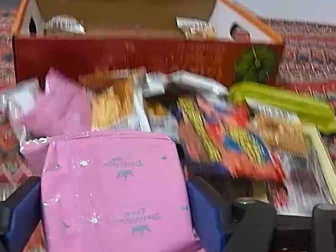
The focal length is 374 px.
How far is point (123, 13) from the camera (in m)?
0.61
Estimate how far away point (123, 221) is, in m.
0.12
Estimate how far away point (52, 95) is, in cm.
34.2
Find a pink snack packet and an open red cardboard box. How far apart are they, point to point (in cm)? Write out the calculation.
Pink snack packet: pixel (115, 200), depth ≈ 12.6 cm
Open red cardboard box: pixel (144, 55), depth ≈ 41.2 cm
Gap across the image ≈ 8.6 cm
Depth gap = 41.2 - 12.6 = 28.6 cm
Total distance = sqrt(gap across the image^2 + depth gap^2) = sqrt(8.6^2 + 28.6^2) = 29.9 cm
